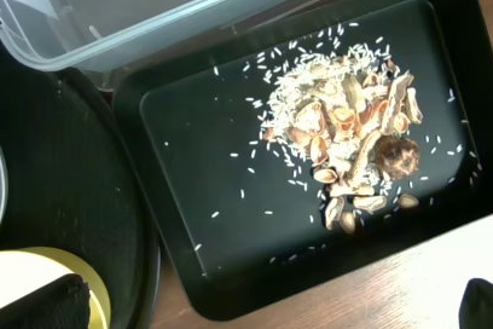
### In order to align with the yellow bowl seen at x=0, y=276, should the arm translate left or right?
Left.

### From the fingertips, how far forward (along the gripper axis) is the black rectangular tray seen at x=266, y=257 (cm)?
I'd say 18.5 centimeters.

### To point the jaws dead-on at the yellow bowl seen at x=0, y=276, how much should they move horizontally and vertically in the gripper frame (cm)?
The alignment correction needed for the yellow bowl seen at x=0, y=276 in the gripper's own frame is 18.0 centimeters to the left and 10.9 centimeters down.

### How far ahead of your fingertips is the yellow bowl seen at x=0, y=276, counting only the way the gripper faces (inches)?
5.0 inches along the approach axis.

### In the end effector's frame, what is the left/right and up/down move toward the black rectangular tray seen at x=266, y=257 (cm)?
It's 0.6 centimeters to the left and 13.8 centimeters down in the gripper's frame.

